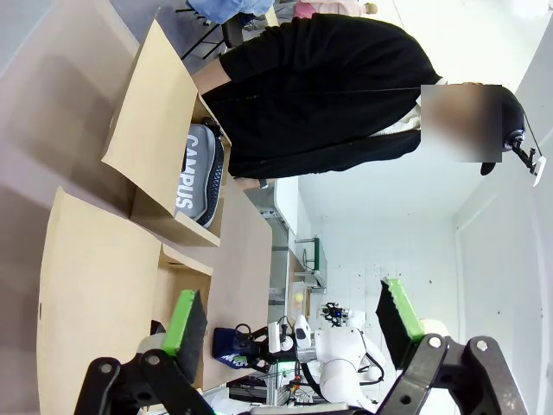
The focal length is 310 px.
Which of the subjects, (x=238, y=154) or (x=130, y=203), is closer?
(x=130, y=203)

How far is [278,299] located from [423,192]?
2.203 m

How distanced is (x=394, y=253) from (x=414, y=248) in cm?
26.9

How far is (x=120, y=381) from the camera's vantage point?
0.267 ft

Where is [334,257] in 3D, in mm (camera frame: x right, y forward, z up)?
(723, 3789, -556)

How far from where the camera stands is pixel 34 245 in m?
0.288

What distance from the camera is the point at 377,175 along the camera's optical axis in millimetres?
3253

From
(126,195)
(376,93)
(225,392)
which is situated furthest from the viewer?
(225,392)

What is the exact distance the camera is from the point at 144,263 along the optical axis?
370 millimetres

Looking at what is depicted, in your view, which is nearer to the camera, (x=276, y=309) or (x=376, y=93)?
(x=376, y=93)

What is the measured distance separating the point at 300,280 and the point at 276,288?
7.57 inches

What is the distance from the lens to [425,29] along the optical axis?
6.884ft

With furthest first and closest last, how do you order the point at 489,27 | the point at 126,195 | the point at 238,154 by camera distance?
the point at 489,27 → the point at 238,154 → the point at 126,195

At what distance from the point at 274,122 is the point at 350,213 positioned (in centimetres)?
320.9

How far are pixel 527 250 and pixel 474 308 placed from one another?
1118 mm

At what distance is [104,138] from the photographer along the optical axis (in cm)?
41.0

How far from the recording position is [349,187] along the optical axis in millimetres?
3479

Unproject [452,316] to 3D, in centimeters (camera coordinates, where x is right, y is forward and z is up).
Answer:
(213.3, 323.9, -125.8)

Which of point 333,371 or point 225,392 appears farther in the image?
point 225,392

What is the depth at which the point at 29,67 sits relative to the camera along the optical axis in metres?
0.262

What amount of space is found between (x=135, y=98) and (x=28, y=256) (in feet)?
0.737

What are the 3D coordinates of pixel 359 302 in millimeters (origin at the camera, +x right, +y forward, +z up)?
(994, 3532, -1069)

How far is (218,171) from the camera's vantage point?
616mm
